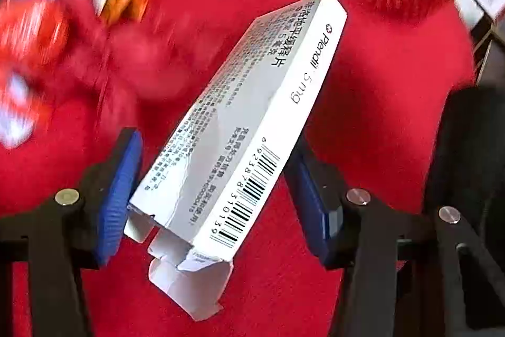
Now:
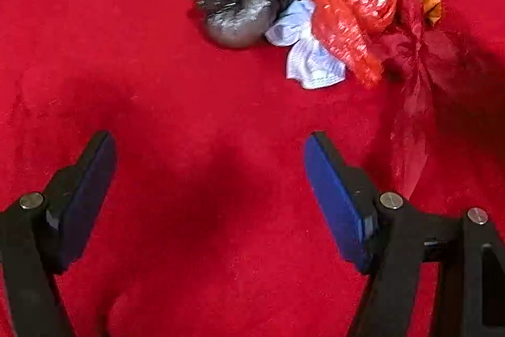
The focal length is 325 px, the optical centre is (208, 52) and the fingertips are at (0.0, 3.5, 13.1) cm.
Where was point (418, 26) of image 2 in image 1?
[100, 32]
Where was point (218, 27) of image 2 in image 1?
out of view
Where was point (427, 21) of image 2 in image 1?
[125, 19]
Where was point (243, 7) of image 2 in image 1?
out of view
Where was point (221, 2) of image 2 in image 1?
out of view
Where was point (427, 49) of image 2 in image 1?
[117, 52]
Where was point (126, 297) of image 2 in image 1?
out of view
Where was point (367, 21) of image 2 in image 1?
[22, 56]
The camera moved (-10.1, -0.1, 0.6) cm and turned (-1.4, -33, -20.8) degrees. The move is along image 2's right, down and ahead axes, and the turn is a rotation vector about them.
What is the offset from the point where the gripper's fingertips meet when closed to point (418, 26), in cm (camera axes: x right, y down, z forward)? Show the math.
Match in image 1: (100, 32)
Lens distortion: too large to triangulate
Depth ≈ 20.7 cm
Right of the camera ≈ 15.8 cm
Down from the camera ≈ -1.9 cm
From the fingertips = (right, down, depth) - fingertips = (15.8, -1.9, 20.7) - (0.0, 3.5, 13.1) = (15.8, -5.4, 7.6) cm
Would the fingertips close on that exact spot? no
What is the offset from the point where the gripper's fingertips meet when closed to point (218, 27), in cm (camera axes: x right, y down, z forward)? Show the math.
Match in image 1: out of view, so can't triangulate
Depth ≈ 25.5 cm
Right of the camera = (x - centre x) · depth / focal length = (218 - 208) · 25.5 / 325 = 0.8 cm
Down from the camera = (y - centre y) · depth / focal length = (27 - 52) · 25.5 / 325 = -2.0 cm
From the fingertips = (right, down, depth) - fingertips = (0.8, -2.0, 25.5) - (0.0, 3.5, 13.1) = (0.8, -5.5, 12.4) cm
Would the fingertips close on that exact spot? no
